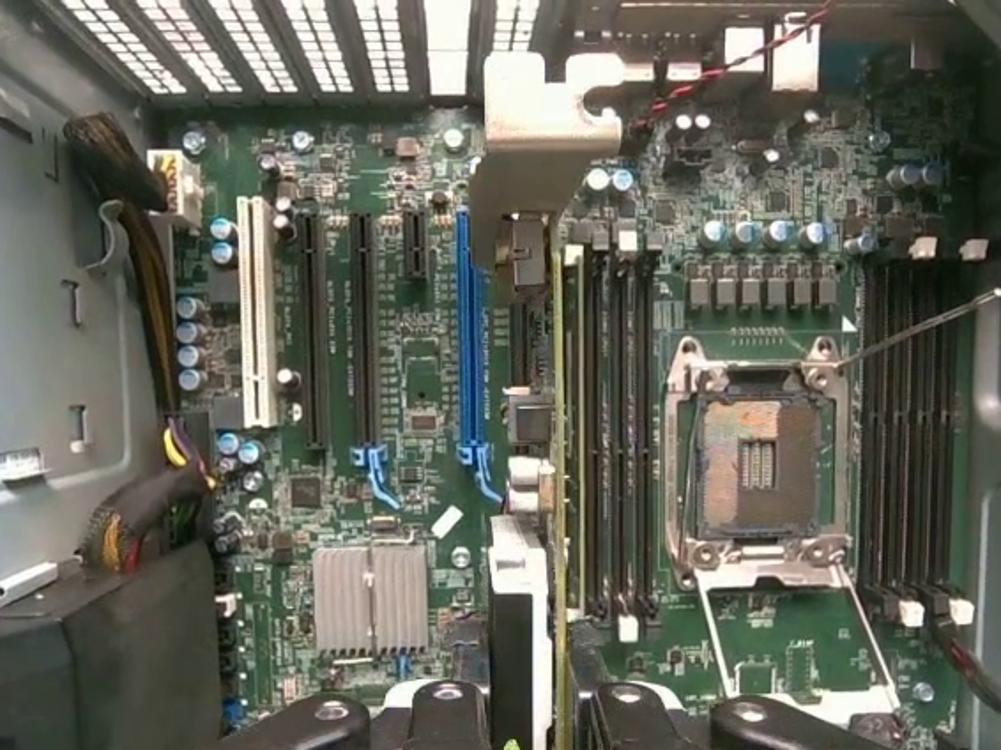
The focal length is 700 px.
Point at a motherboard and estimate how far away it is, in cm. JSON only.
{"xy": [750, 243], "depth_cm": 27.7}
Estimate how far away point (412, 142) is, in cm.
26.9
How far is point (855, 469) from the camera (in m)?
0.286
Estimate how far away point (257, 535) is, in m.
0.279
